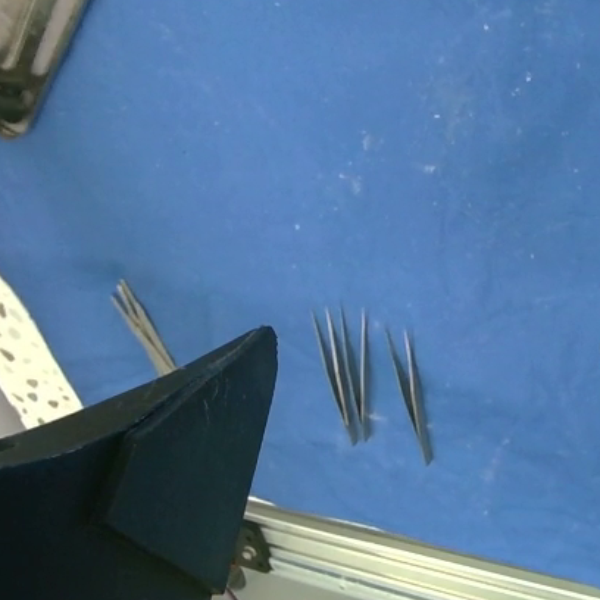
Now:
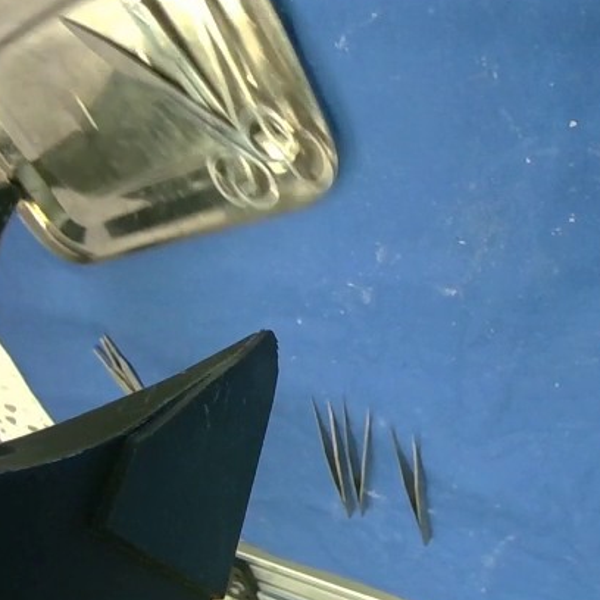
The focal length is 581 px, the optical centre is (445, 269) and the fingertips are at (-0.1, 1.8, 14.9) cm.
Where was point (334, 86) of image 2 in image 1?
out of view
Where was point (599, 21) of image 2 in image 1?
out of view
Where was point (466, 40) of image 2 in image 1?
out of view
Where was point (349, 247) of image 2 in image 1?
[338, 140]
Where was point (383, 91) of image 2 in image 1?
out of view
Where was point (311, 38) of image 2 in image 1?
out of view
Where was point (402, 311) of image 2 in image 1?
[388, 198]
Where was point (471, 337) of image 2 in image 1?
[451, 216]
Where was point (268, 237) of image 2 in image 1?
[264, 137]
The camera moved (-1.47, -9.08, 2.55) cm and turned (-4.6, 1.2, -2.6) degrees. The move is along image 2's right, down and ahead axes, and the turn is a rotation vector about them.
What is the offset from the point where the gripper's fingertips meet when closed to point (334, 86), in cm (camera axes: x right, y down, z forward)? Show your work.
In image 1: out of view, so can't triangulate
Depth ≈ 25.4 cm
Right of the camera = (x − centre x) × depth / focal length = (334 − 445) × 25.4 / 581 = -4.9 cm
Down from the camera = (y − centre y) × depth / focal length = (86 − 269) × 25.4 / 581 = -8.0 cm
From the fingertips = (right, down, depth) − fingertips = (-4.9, -8.0, 25.4) − (-0.1, 1.8, 14.9) = (-4.8, -9.8, 10.5) cm
Between the fingers? no
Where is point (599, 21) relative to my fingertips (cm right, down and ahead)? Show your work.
In image 1: out of view, so can't triangulate
Depth ≈ 20.2 cm
Right of the camera = (x − centre x) × depth / focal length = (599 − 445) × 20.2 / 581 = 5.4 cm
Down from the camera = (y − centre y) × depth / focal length = (21 − 269) × 20.2 / 581 = -8.6 cm
From the fingertips = (right, down, depth) − fingertips = (5.4, -8.6, 20.2) − (-0.1, 1.8, 14.9) = (5.5, -10.4, 5.3) cm
Between the fingers? no
